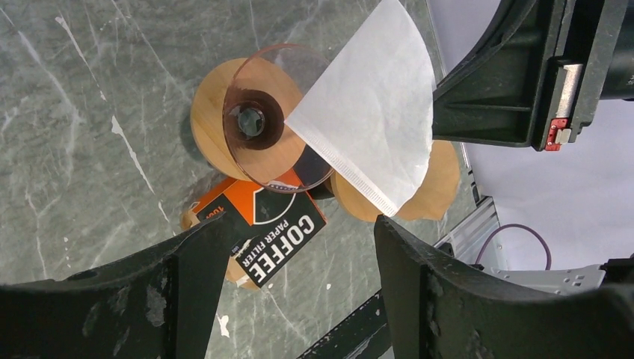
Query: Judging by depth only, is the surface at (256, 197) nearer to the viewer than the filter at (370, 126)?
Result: no
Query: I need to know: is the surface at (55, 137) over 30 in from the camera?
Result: no
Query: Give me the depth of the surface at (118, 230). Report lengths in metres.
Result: 0.381
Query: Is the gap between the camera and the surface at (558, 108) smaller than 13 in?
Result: yes
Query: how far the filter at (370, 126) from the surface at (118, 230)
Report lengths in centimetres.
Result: 32.9
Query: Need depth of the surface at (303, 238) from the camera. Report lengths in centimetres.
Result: 45.3
